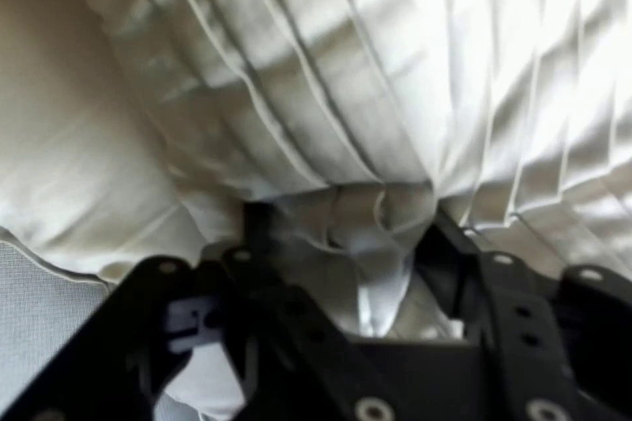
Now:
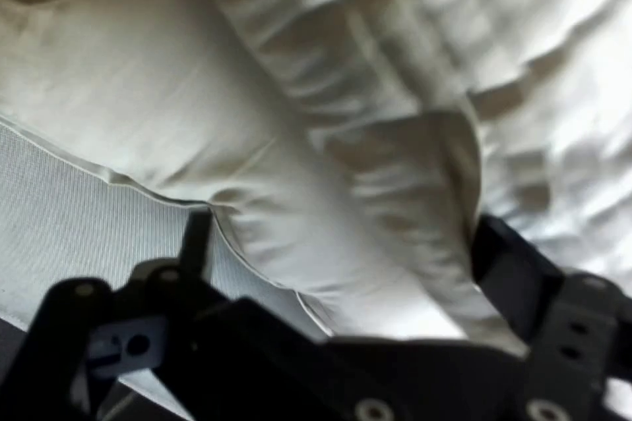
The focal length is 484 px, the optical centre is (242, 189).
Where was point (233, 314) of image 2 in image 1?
on the gripper
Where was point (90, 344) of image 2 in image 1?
on the gripper
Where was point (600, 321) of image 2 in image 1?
on the gripper
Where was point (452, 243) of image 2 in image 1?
hidden
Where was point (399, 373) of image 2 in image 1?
on the gripper
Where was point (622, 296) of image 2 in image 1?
on the gripper
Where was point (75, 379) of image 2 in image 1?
on the gripper
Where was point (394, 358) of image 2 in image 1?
on the gripper
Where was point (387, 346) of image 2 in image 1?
on the gripper
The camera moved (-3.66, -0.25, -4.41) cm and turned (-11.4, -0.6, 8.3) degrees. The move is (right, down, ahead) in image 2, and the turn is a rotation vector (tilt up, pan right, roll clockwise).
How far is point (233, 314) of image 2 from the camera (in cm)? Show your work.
In image 1: it moves with the camera, so can't triangulate
Depth ≈ 9.4 cm
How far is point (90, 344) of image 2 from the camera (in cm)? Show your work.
In image 1: it moves with the camera, so can't triangulate
Depth ≈ 9.6 cm
